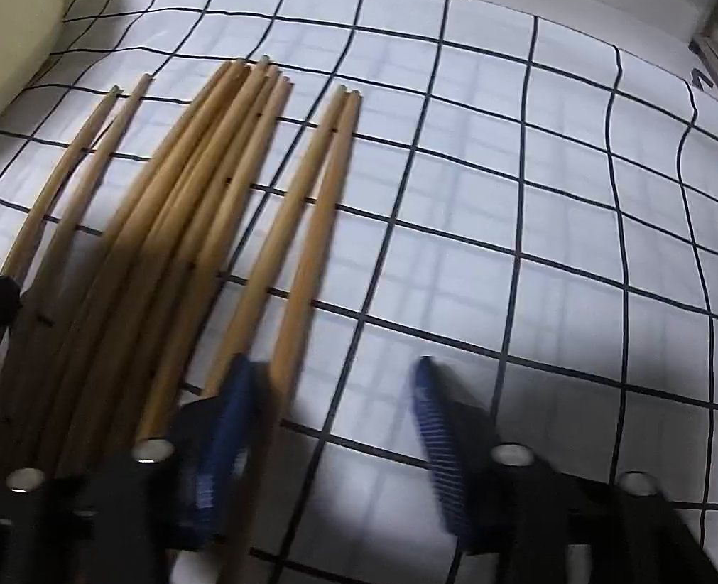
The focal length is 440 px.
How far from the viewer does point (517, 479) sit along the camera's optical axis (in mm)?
72

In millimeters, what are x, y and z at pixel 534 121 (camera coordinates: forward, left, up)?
(185, -85, 80)

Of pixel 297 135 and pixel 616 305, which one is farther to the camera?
pixel 297 135

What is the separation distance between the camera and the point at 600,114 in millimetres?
186

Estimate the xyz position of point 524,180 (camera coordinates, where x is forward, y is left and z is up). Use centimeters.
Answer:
(16.7, -6.9, 4.5)

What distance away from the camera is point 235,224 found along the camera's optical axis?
5.83 inches

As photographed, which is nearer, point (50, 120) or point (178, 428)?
point (178, 428)

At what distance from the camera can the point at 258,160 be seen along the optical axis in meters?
0.162

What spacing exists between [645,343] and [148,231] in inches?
7.31

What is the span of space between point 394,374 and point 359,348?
0.013 m

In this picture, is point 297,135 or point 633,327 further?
point 297,135

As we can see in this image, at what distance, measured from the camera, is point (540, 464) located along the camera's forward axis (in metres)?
0.075

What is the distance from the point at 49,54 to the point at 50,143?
0.110m

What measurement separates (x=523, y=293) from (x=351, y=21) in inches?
6.54

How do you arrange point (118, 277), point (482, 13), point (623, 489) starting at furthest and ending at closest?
point (482, 13) → point (118, 277) → point (623, 489)

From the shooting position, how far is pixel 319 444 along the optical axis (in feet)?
0.387

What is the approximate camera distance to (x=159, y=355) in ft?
0.408

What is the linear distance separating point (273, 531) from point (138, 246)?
103 millimetres

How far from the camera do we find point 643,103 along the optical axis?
0.173 m

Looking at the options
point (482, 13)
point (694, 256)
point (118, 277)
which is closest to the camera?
point (118, 277)

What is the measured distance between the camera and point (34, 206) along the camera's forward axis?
146mm

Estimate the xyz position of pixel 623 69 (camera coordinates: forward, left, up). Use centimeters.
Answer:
(17.0, -13.6, 10.9)

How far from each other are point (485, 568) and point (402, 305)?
86mm
